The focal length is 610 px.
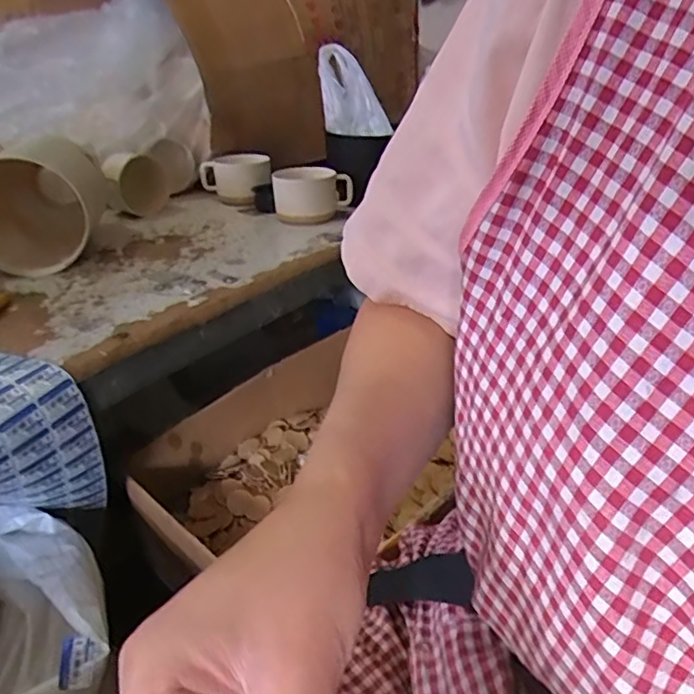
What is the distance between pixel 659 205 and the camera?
186 mm

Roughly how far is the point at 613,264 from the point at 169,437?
23.94 inches

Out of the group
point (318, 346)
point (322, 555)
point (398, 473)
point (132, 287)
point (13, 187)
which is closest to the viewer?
point (322, 555)

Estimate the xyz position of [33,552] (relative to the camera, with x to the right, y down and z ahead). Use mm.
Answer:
(-275, 181, 539)

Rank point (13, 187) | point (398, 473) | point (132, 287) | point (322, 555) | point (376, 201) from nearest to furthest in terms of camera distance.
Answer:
point (322, 555), point (398, 473), point (376, 201), point (132, 287), point (13, 187)

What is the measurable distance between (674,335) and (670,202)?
4.0 centimetres

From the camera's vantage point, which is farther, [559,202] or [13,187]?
[13,187]

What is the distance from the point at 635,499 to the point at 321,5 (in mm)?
1045

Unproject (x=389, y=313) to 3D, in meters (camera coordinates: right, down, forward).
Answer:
(0.026, -0.021, 0.382)

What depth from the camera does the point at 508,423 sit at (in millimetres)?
244

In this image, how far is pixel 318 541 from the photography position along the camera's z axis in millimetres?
220

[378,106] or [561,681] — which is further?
[378,106]

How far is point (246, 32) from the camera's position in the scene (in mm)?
1007

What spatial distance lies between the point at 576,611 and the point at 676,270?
120mm

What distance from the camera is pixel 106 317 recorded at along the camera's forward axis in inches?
23.70

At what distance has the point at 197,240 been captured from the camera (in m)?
0.830

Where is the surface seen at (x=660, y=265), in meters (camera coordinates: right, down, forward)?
(0.095, -0.025, 0.185)

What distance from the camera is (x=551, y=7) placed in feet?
0.727

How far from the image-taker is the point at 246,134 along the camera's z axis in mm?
1017

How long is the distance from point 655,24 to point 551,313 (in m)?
0.101

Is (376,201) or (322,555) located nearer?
(322,555)

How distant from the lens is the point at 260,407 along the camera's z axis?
0.817 metres

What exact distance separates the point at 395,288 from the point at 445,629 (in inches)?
7.79
